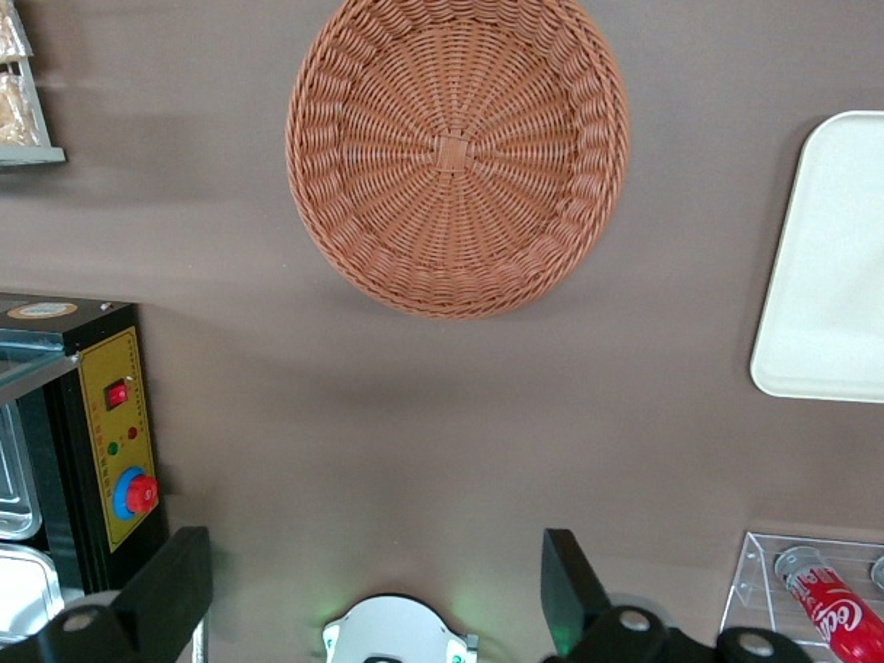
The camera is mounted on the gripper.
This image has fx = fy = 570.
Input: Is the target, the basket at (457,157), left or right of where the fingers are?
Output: Right for the basket at (457,157).
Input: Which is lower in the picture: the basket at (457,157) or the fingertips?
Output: In the picture, the fingertips appear lower than the basket at (457,157).
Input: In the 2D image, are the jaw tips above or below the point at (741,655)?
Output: The jaw tips appear above the point at (741,655) in the 2D image.
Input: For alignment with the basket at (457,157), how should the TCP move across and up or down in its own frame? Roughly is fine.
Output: Move the gripper 5 cm to the right and 18 cm up.
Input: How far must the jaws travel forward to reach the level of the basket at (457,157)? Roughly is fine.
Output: Looks like 40 cm.
